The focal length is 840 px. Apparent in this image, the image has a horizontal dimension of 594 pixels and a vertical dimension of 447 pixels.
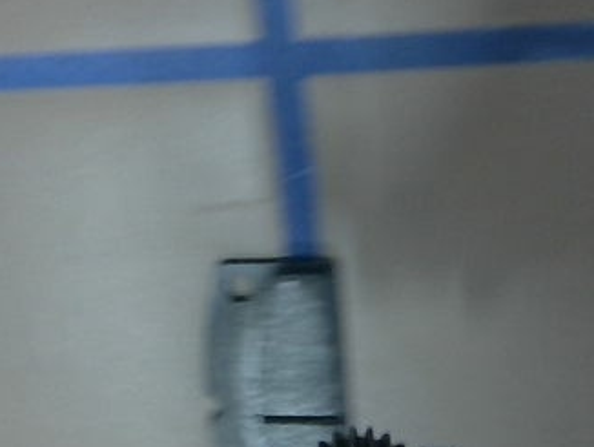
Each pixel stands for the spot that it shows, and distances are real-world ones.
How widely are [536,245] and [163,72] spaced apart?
112 millimetres

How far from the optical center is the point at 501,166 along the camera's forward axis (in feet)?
0.744

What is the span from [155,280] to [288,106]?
63 millimetres

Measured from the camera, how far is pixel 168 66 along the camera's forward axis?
22.7 cm

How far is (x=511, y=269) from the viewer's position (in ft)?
0.767

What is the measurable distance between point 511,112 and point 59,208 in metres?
0.128

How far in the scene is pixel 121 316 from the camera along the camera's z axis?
9.73 inches

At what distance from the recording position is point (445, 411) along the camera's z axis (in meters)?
0.246

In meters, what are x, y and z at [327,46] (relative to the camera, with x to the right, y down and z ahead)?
(0.008, -0.047, 0.222)

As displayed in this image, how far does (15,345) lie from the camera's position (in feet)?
0.827

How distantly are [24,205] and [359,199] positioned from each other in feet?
0.313

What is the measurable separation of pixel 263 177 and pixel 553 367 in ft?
0.320

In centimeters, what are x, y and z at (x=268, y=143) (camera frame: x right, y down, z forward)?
(-0.8, -2.2, 23.0)

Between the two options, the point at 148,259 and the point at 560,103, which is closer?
the point at 560,103

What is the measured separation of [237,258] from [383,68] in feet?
0.219

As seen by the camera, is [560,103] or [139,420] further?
[139,420]

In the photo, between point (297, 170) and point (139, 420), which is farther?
point (139, 420)

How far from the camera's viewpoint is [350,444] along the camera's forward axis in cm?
15.8

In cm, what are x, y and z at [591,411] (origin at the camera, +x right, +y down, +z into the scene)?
(8.4, 5.3, 24.3)

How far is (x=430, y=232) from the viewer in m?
0.233

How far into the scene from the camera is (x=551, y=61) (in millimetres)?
219
